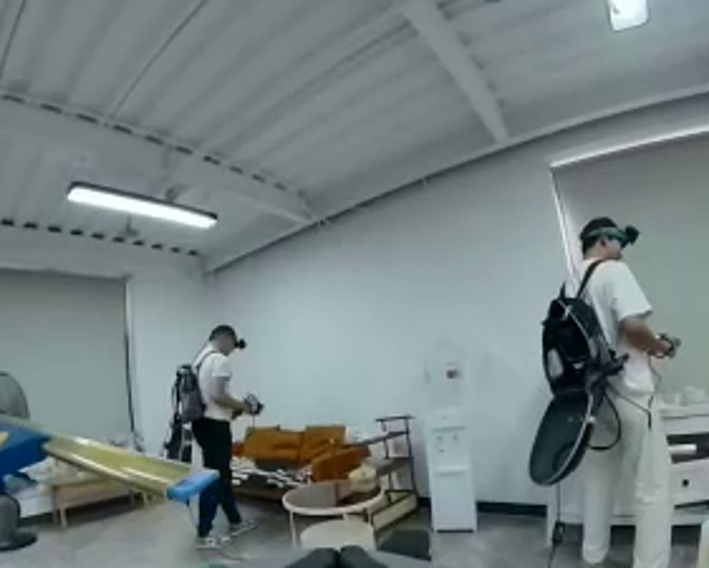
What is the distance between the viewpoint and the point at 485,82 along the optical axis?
243.5cm

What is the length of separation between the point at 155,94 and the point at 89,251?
2381mm

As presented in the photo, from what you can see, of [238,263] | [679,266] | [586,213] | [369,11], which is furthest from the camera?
[238,263]

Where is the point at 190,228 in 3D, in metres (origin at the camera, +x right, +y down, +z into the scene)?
(-1.757, -0.639, 3.983)

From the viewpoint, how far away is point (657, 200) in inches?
94.70

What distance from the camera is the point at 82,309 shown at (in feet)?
11.807

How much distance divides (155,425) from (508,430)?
3652 millimetres

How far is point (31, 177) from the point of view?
2.563 meters

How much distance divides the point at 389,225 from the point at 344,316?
0.927 meters

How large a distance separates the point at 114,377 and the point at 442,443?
3.489 metres

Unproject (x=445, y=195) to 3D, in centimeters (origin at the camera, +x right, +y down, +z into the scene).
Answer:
(76.2, -75.6, 322.9)

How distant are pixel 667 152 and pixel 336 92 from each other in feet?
7.913

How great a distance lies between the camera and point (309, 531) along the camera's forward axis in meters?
2.068

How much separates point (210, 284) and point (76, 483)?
2.776 m

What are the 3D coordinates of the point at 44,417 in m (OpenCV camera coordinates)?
(-3.129, 1.215, 3.013)

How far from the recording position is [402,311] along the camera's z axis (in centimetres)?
324.5

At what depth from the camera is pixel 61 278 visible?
138.16 inches

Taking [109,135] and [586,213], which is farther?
[586,213]

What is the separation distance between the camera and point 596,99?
8.000 feet

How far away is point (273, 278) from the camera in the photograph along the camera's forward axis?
4114 mm

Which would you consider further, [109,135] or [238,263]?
[238,263]

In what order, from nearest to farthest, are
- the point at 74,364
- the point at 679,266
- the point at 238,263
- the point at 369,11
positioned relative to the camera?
1. the point at 369,11
2. the point at 679,266
3. the point at 74,364
4. the point at 238,263

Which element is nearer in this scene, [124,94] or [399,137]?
[124,94]
